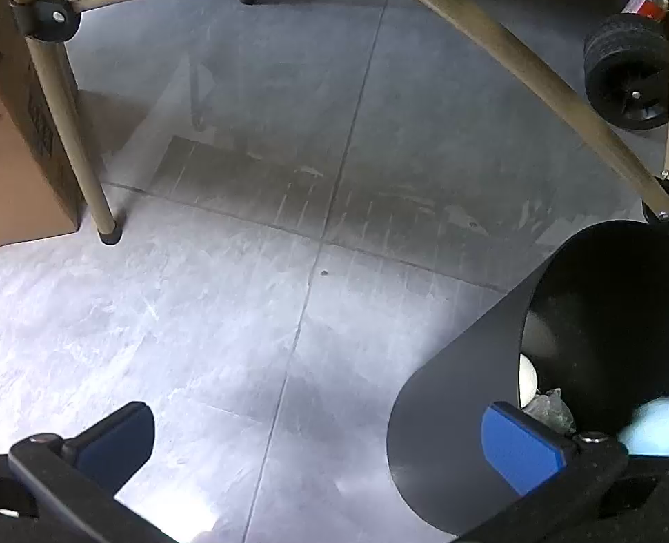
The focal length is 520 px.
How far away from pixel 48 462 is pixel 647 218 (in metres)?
0.304

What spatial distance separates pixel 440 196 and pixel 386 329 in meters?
0.182

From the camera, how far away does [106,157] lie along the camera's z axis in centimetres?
55.0

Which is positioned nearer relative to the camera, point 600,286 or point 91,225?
point 600,286

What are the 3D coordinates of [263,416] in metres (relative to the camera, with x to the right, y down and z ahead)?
(-0.067, 0.137, 0.472)

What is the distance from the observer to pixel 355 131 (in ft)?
2.026

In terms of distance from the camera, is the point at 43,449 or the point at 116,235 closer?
the point at 43,449

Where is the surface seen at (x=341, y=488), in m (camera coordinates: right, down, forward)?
(0.008, 0.205, 0.457)

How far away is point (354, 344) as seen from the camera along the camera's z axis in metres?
0.514

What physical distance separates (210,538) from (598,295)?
15.71 inches

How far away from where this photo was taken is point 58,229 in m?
0.489

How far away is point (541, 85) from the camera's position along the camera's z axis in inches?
8.04

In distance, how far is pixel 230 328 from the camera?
1.640 ft

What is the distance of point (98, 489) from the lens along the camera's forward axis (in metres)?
0.072

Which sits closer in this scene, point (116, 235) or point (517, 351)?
point (517, 351)

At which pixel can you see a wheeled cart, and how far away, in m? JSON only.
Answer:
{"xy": [633, 75], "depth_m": 0.637}

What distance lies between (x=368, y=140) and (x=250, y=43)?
8.74 inches

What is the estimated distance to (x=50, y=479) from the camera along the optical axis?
0.072 metres

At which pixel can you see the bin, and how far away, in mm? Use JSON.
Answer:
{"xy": [467, 406], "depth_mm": 287}
